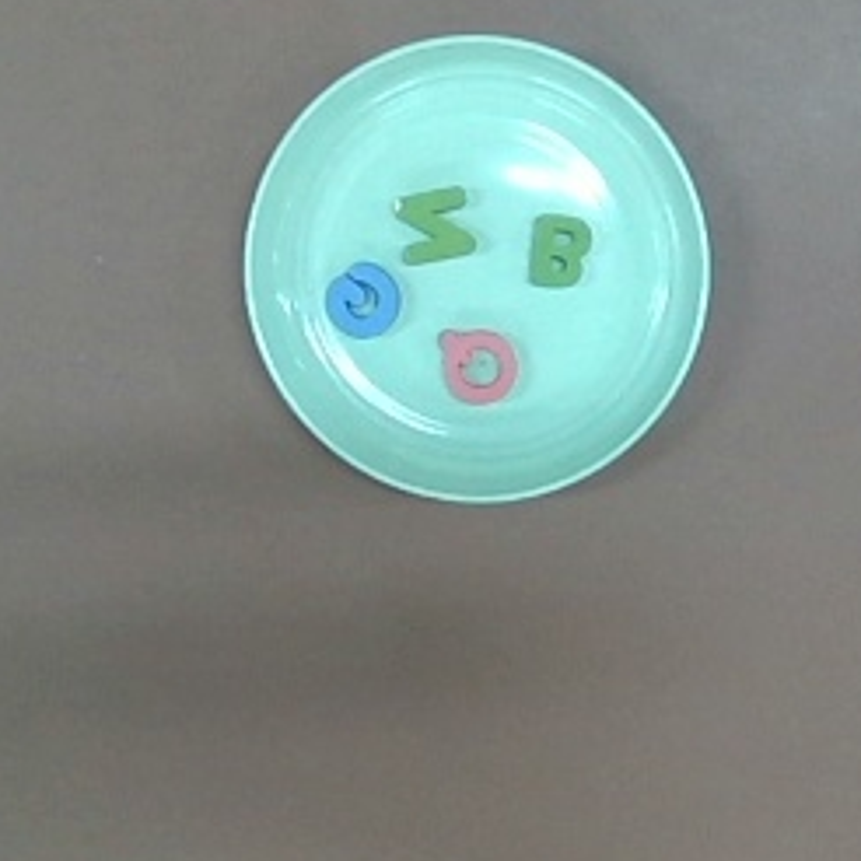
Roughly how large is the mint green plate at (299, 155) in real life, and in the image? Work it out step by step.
True span ≈ 20.0 cm
Edge pixels: (243, 269), (712, 269)
Span in pixels = 712 − 243 = 469 px
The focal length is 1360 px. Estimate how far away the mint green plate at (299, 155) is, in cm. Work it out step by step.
Depth = focal length × true span / span in pixels = 1360 × 20.0 / 469 = 58.0 cm
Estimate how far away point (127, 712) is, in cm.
63.0
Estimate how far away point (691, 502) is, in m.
0.611
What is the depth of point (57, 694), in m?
0.630
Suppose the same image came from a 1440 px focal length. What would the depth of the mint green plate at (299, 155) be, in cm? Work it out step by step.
Depth = focal length × true span / span in pixels = 1440 × 20.0 / 469 = 61.4 cm
